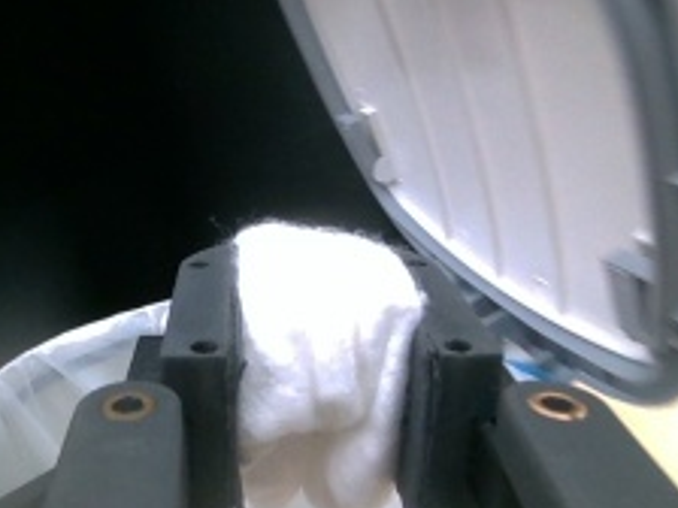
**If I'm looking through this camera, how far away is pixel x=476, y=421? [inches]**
I'd say 3.3 inches.

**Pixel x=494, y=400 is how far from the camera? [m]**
0.082 metres, roughly.

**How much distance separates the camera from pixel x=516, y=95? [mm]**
It's about 185 millimetres away.

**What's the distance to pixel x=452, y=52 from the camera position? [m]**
Looks like 0.203 metres.

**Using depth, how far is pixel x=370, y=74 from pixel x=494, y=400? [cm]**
Looks like 19.8 centimetres.

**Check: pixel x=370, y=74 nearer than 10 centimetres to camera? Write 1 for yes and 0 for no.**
0

